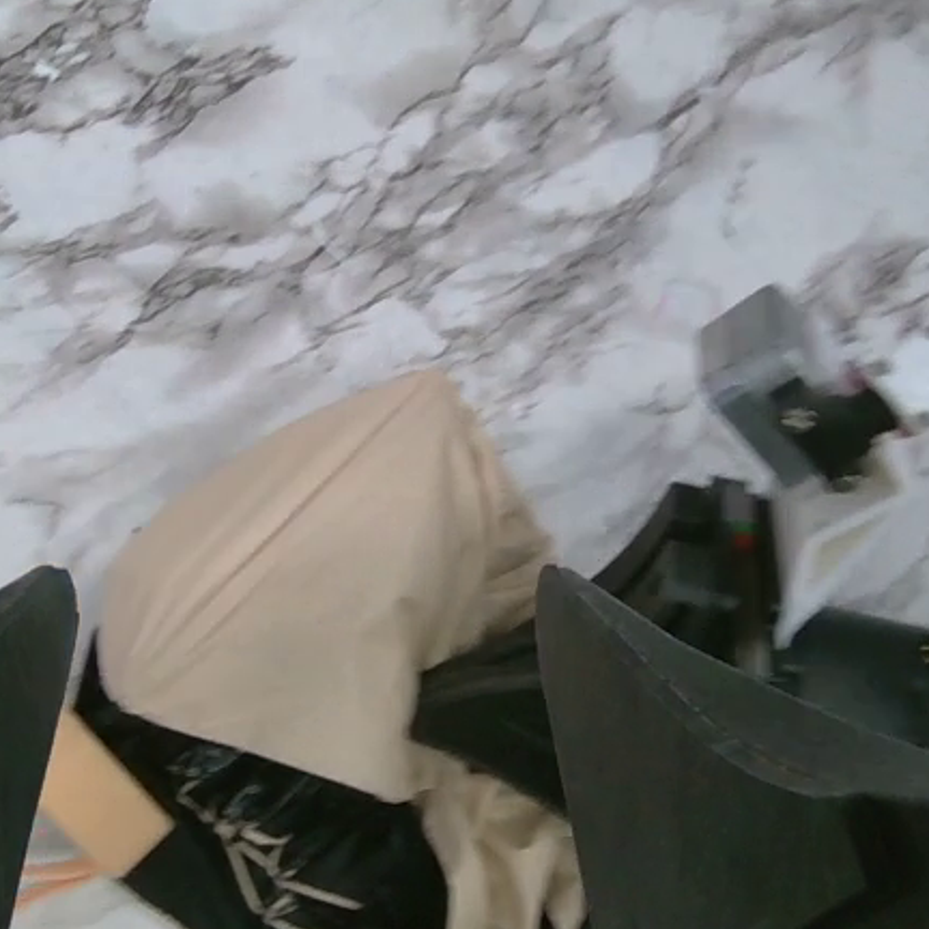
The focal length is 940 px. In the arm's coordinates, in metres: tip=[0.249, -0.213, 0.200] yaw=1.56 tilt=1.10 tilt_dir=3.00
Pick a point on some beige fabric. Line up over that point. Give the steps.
Beige fabric: at (336, 564)
Going straight down, the gripper lands at: (210, 619)
Error right in the picture ≈ 0.036 m
Error up in the picture ≈ 0.016 m
Picture right, in the arm's axes = (cos(yaw), sin(yaw)) = (cos(1.56), sin(1.56)) = (0.011, 1.000)
Picture up, in the arm's axes = (-sin(yaw), cos(yaw)) = (-1.000, 0.011)
Move = error right × picture right + error up × picture up = 0.036 × (0.011, 1.000) + 0.016 × (-1.000, 0.011) = (-0.016, 0.036) m
Goal = tip + move = (0.249, -0.213) + (-0.016, 0.036) = (0.233, -0.177) m
Length of the move = √((-0.016)² + 0.036²) = 0.039 m
Lined up already (within 0.02 m)? 0.039 ≥ 0.02, so no
